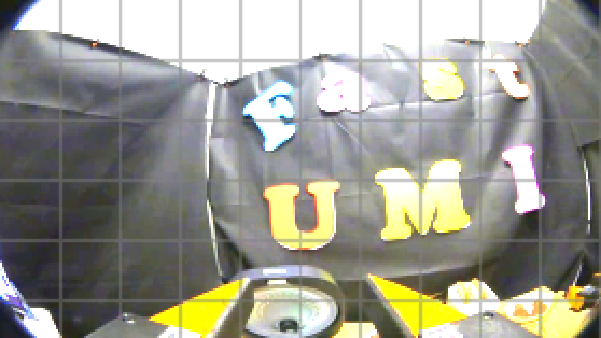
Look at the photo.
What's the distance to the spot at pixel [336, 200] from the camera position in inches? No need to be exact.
33 inches

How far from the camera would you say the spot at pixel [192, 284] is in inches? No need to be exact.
31 inches

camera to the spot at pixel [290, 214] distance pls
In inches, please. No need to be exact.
35 inches

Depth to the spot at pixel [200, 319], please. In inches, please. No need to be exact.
3 inches

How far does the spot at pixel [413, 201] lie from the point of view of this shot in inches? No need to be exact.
29 inches

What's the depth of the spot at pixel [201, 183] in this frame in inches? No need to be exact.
39 inches

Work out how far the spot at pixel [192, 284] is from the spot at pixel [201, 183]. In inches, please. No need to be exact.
20 inches

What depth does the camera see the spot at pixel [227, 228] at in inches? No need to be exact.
37 inches

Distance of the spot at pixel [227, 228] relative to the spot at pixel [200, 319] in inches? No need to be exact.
37 inches

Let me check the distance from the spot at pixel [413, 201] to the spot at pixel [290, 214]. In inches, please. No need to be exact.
18 inches

